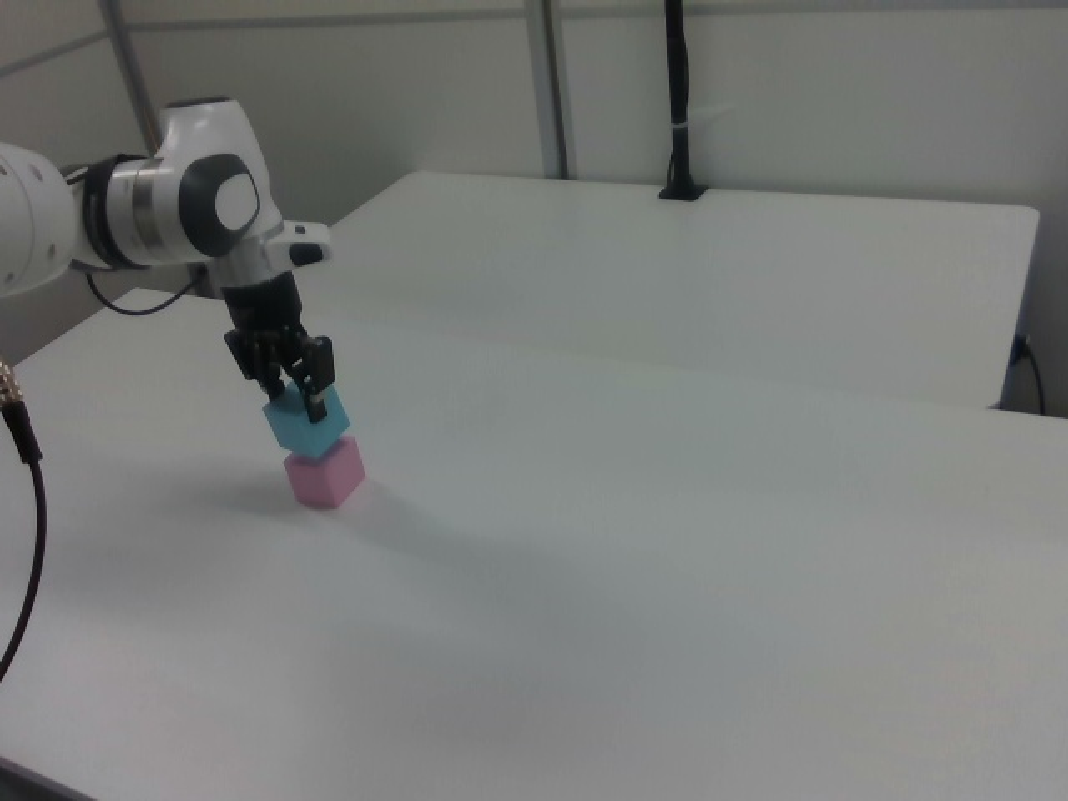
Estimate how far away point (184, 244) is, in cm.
91.0
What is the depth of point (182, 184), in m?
0.90
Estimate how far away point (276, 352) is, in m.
1.09
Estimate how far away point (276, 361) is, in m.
1.11
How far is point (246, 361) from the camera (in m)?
1.14
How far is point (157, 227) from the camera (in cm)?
90.3
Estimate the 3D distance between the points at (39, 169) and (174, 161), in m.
0.22
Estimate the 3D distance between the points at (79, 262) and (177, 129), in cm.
15.4
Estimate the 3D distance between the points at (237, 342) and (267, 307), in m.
0.10
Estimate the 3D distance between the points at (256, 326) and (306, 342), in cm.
5.4
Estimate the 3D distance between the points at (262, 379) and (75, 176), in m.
0.30
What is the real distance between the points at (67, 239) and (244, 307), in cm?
33.1
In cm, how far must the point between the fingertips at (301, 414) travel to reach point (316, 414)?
3.6
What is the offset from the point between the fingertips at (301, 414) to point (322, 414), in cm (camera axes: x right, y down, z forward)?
3.0, 0.0, -2.5
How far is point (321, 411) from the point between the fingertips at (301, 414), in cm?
4.1
